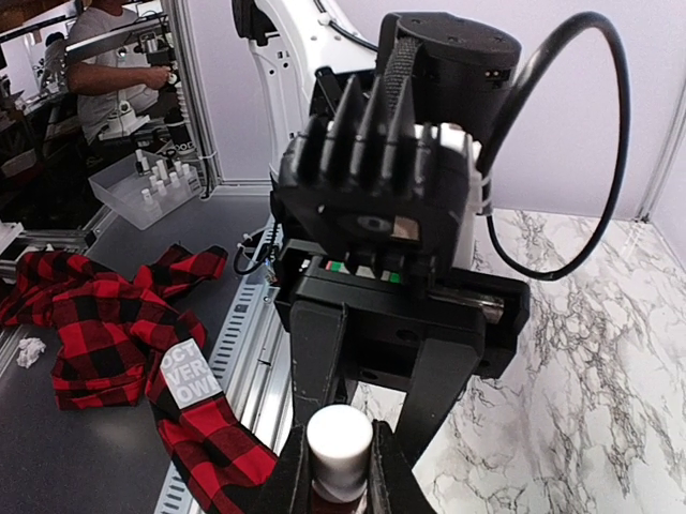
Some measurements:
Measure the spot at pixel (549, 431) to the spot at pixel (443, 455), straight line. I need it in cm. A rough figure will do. 13
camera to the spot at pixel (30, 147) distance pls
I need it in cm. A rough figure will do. 210
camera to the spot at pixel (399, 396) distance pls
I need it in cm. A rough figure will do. 40
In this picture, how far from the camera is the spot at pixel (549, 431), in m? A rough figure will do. 0.34
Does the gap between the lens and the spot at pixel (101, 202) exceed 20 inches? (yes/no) Yes
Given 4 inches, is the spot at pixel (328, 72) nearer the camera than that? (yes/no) No
